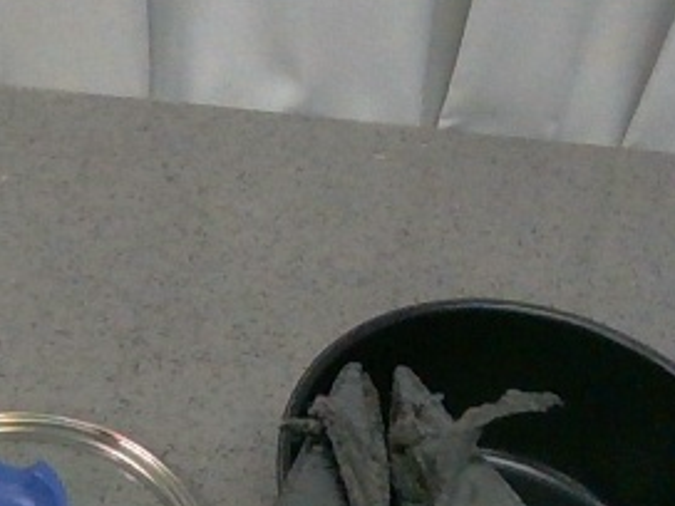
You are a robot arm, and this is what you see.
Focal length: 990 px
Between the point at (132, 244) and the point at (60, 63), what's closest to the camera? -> the point at (132, 244)
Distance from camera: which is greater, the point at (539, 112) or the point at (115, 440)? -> the point at (539, 112)
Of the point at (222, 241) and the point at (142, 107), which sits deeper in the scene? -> the point at (142, 107)
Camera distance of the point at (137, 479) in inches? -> 16.2 inches
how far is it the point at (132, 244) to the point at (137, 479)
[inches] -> 6.6 inches
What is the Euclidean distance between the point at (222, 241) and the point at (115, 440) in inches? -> 6.4 inches
